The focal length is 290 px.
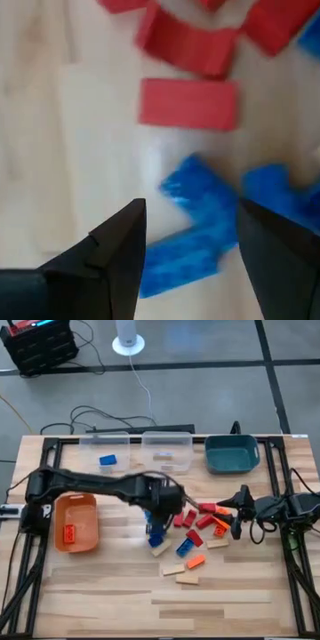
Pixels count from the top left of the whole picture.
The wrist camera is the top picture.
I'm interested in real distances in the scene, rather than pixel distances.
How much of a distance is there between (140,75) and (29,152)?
4.40 inches

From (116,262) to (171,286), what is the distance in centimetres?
15.4

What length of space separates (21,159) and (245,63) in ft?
0.632

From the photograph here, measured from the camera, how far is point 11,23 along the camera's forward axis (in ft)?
0.771

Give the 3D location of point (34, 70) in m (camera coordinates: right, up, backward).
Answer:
(-0.101, 0.072, -0.234)

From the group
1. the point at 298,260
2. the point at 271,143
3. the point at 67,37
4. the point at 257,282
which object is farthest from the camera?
the point at 67,37

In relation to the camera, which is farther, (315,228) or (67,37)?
(67,37)

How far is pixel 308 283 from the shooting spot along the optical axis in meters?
0.061

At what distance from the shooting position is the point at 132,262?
81mm

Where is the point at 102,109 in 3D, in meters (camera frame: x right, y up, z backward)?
(-0.044, 0.039, -0.224)

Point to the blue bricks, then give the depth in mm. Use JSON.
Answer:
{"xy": [207, 221], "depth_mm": 193}

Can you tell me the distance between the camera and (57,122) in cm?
23.3

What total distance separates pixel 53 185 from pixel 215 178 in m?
0.132

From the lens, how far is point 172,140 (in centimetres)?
21.5

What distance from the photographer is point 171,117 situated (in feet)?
0.604

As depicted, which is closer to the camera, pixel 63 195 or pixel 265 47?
pixel 265 47

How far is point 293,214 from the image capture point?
17.9cm

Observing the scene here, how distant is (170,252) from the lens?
0.663 feet
